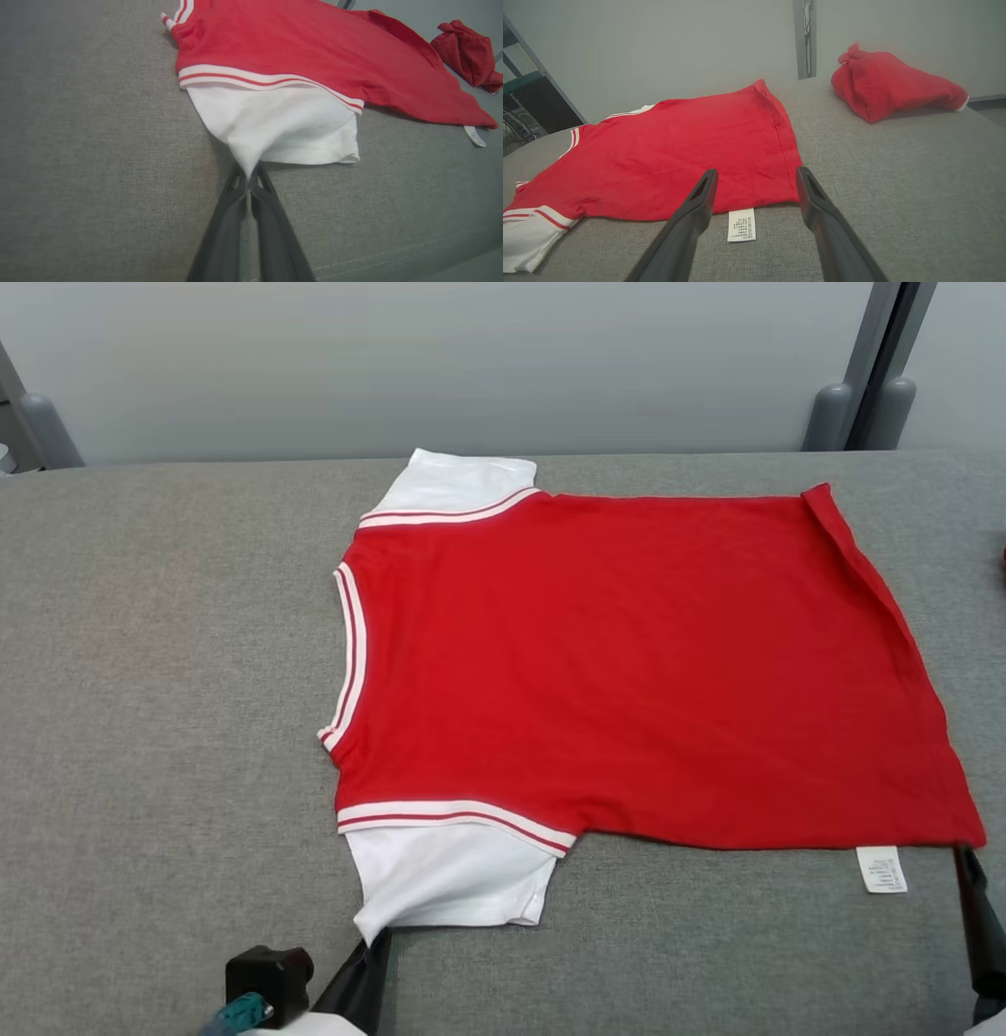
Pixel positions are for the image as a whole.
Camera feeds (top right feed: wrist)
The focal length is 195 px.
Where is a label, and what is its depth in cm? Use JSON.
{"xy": [741, 224], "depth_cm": 17.9}
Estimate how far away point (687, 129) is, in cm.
32.2
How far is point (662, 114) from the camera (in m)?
0.407
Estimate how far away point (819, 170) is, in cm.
20.6
